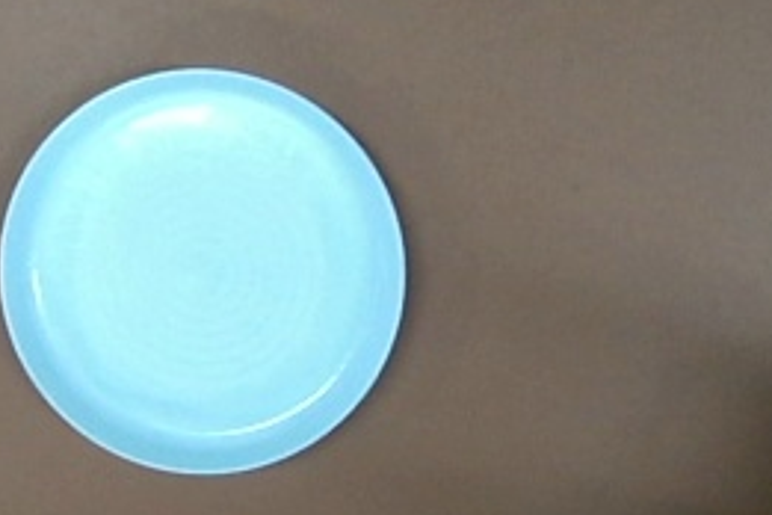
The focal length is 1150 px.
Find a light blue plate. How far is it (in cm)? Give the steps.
Location: (199, 250)
Edges: (202, 69), (202, 472)
Size in pixels = 472 - 69 = 403 px
Physical size ≈ 18.6 cm
Depth = focal length · physical size / size in pixels = 1150 · 18.6 / 403 = 53.1 cm
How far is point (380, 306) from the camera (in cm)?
52.6
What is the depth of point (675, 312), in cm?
53.2
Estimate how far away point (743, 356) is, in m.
0.53
